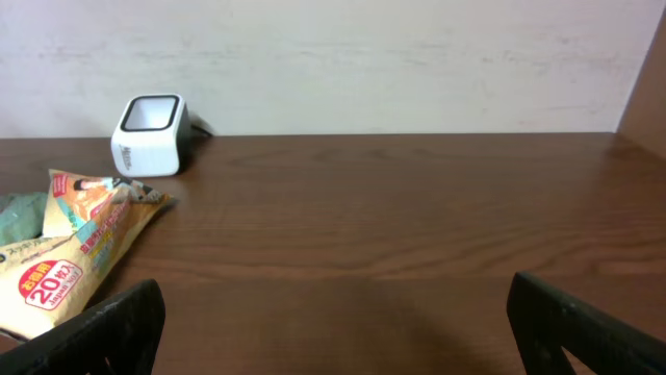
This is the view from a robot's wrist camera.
### what's the forward distance to the large yellow snack bag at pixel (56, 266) from the fingertips along the approach axis
Give it in mm.
The approach depth from the fingertips to the large yellow snack bag is about 140 millimeters.

### Does the large yellow snack bag lie left or right of the jaws?
The large yellow snack bag is positioned to the gripper's left.

